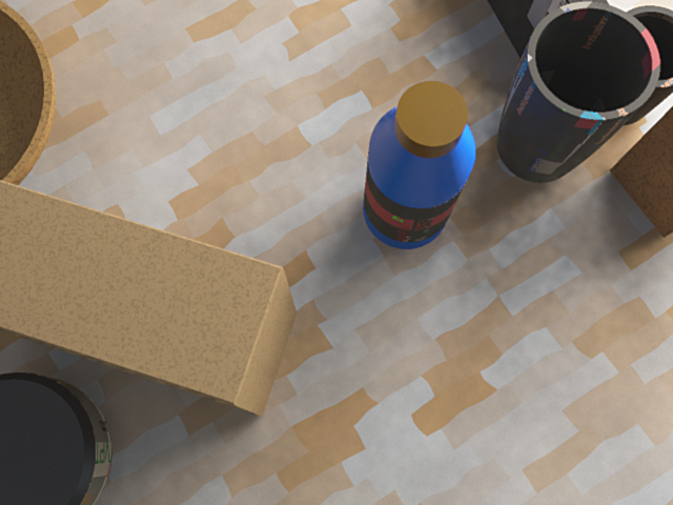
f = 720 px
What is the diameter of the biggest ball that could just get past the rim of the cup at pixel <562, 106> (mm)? around 55 millimeters
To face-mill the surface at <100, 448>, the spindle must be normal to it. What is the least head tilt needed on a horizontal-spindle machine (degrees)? around 1°
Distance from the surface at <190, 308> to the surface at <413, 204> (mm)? around 115 millimeters
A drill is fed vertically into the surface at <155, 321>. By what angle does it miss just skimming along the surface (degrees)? around 90°
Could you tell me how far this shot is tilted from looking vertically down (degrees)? around 15°
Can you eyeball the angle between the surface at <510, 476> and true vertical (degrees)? around 90°
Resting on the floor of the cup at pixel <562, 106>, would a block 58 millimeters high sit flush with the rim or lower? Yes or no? yes
